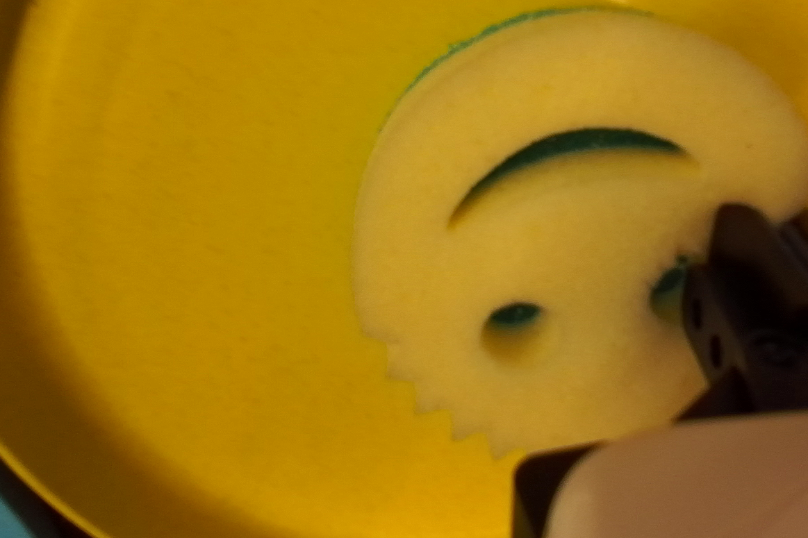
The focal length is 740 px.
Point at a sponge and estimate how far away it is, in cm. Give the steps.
Pixel: (595, 214)
Edges: (451, 421), (673, 23)
Size in the image = sqrt((673 - 451)^2 + (421 - 23)^2) = 456 px
Physical size: about 9.6 cm
Distance = focal length * physical size / size in the image = 740 * 9.6 / 456 = 15.6 cm
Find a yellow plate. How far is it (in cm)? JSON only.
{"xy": [219, 179], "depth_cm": 17.5}
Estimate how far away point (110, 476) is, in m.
0.195
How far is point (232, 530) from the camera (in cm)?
21.3
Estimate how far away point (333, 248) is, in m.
0.186
